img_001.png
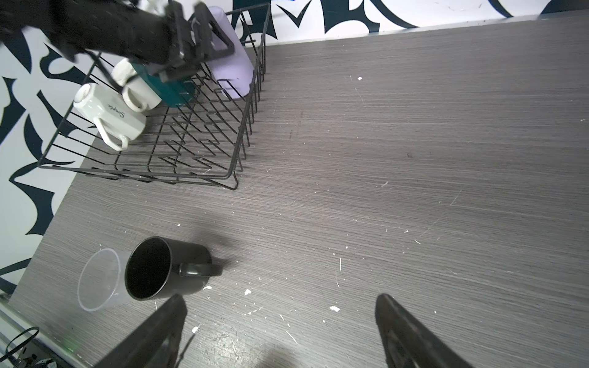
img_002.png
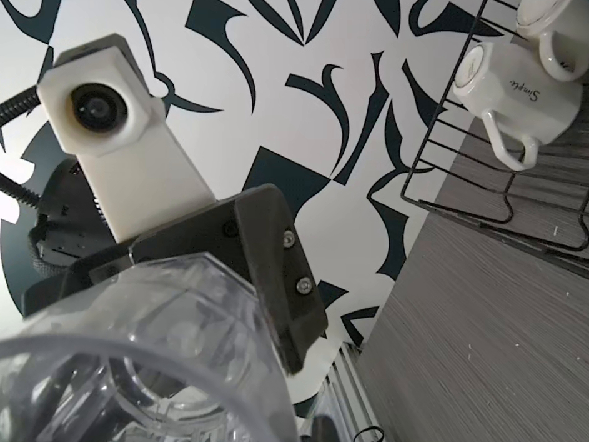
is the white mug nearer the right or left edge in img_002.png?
right

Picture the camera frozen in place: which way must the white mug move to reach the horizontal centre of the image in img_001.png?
right

